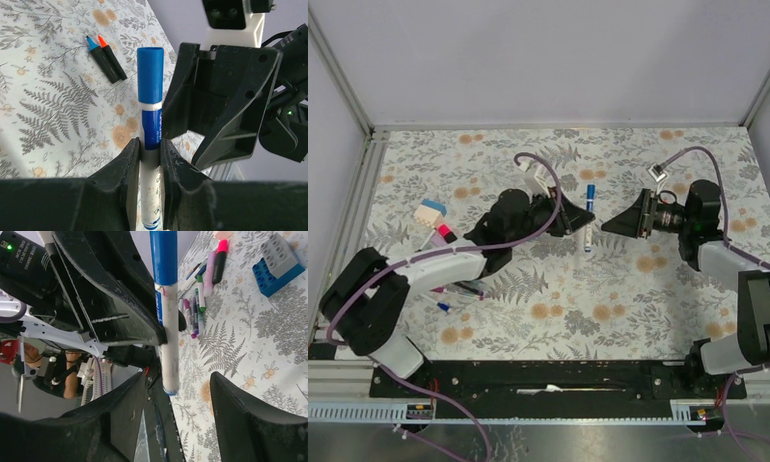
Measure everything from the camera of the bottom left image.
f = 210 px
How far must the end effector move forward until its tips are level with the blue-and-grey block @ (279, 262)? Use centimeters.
About 19.5 centimeters along the axis.
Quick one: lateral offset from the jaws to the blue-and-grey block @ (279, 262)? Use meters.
Roughly 0.141 meters right.
